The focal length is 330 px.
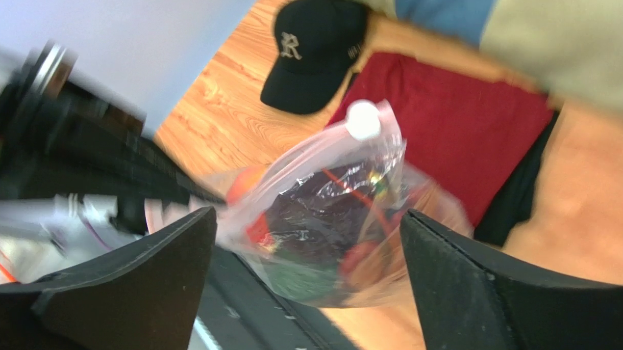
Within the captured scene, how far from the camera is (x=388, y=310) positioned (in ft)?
1.414

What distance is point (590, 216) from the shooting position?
1.244ft

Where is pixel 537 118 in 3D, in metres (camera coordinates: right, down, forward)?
(0.276, -0.069, 0.403)

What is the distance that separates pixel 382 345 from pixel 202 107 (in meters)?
0.597

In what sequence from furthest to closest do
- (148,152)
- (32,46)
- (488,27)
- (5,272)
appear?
(5,272) → (32,46) → (488,27) → (148,152)

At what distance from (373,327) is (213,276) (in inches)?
11.10

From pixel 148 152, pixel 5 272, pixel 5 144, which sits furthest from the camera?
pixel 5 272

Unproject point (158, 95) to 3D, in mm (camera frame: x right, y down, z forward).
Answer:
(-371, -194, 788)

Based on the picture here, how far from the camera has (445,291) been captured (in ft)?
0.330

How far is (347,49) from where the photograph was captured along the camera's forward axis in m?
0.578

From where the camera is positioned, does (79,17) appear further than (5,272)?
No

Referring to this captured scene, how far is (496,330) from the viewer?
0.073 meters

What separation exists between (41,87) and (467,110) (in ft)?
1.453

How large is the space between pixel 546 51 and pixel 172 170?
0.447 metres

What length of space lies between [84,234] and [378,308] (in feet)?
2.283

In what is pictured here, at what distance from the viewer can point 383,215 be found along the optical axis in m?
0.197

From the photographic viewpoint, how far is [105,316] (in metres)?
0.070

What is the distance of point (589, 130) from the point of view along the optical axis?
0.410 m

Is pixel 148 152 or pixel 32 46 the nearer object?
pixel 148 152

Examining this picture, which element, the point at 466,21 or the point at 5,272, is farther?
the point at 5,272

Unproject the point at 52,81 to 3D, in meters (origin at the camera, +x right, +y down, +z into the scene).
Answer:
(-0.121, -0.044, 0.150)

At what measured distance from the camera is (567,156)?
1.346ft

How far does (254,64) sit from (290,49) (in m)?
0.162
